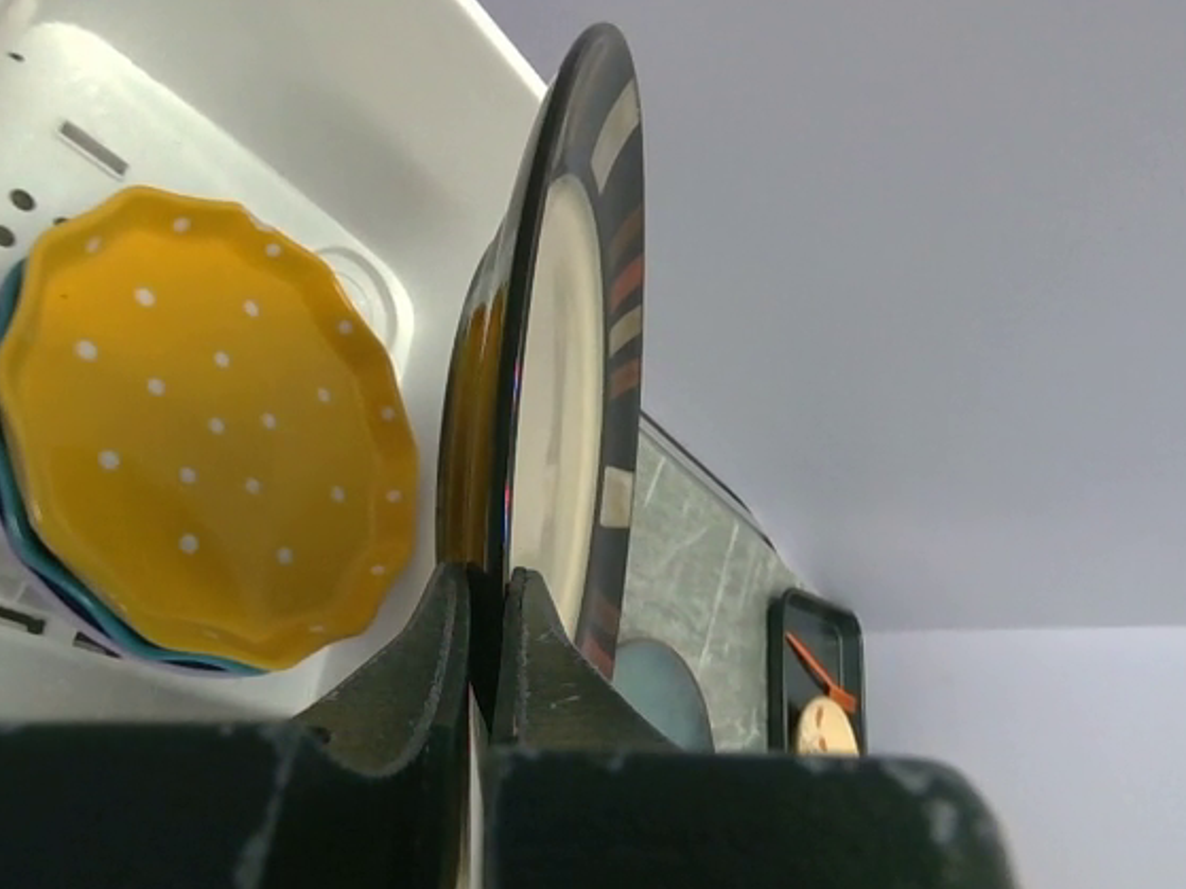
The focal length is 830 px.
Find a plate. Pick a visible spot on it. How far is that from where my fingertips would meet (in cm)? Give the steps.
Where the fingertips would meet: pixel (502, 585), depth ≈ 14.9 cm
Plate: pixel (206, 427), depth ≈ 32.8 cm
Ahead = object depth − fingertip depth = 32.8 − 14.9 = 17.9 cm
Right of the fingertips ≈ -12.4 cm
Down from the fingertips ≈ -4.1 cm
Straight-line distance = √(ahead² + right² + down²) = √(17.9² + (-12.4)² + (-4.1)²) = 22.2 cm
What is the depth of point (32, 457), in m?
0.268
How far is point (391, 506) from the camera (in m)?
0.398
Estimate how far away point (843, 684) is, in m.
1.018
